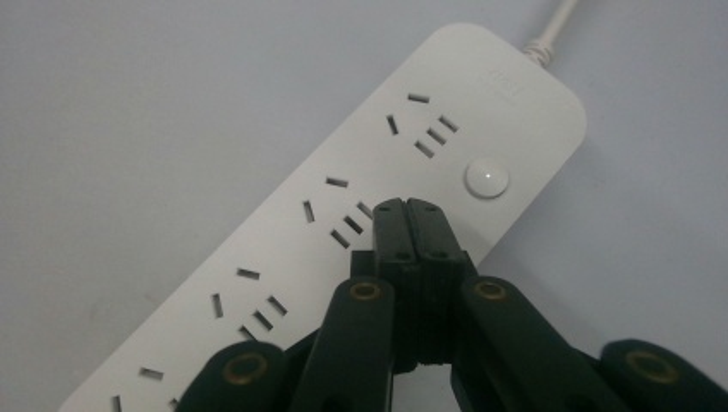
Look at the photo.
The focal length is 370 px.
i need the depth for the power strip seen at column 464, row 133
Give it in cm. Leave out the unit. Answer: 13.0
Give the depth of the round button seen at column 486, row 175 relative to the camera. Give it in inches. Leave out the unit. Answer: 4.9
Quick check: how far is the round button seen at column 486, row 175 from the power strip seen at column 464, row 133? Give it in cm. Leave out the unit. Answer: 1.7
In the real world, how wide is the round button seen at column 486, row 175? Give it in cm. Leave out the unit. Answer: 1.4
